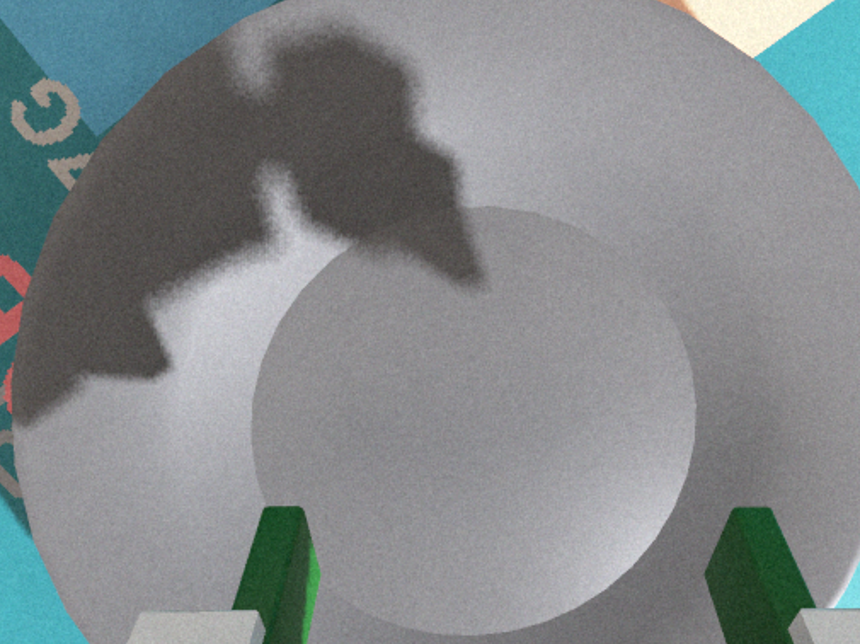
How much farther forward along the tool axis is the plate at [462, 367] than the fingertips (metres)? The forward offset of the plate at [462, 367] from the gripper's fingertips along the approach axis is 0.055 metres.
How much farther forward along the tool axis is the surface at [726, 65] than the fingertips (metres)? The forward offset of the surface at [726, 65] from the gripper's fingertips along the approach axis is 0.073 metres.
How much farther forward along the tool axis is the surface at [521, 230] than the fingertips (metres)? The forward offset of the surface at [521, 230] from the gripper's fingertips along the approach axis is 0.072 metres.
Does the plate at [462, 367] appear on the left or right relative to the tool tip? To line up with the plate at [462, 367], the gripper must shift left.
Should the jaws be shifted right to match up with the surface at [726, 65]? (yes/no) Yes.
